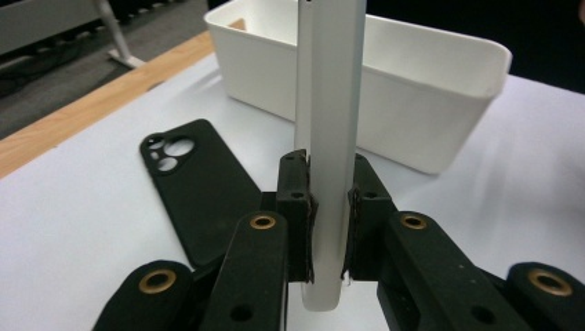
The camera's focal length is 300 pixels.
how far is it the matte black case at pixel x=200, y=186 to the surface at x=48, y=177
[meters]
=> About 0.156 meters
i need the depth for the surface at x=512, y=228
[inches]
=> About 9.8 inches
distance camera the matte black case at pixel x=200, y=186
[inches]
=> About 10.5 inches
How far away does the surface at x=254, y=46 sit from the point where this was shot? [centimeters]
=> About 28.6 centimeters
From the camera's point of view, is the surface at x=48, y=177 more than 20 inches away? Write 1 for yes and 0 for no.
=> 0
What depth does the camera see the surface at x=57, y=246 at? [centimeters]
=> About 23.9 centimeters
